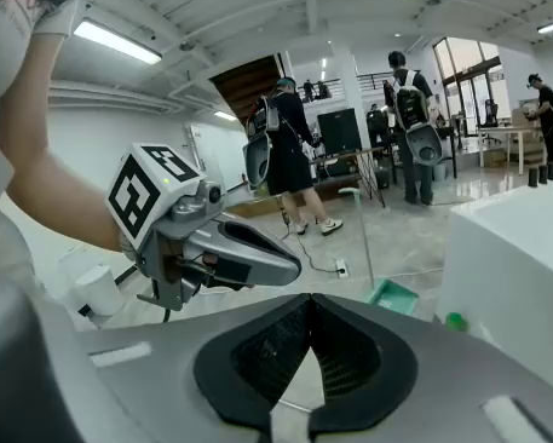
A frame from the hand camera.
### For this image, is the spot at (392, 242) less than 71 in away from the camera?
Yes

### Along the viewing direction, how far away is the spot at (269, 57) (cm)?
Approx. 248.8 cm

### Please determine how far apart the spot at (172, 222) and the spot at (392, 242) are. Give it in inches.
Approx. 56.4 in

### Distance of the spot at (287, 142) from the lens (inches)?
Approx. 58.0 in

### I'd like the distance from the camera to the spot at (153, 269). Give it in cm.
Approx. 15.2 cm

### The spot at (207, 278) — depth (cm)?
Approx. 17.5 cm

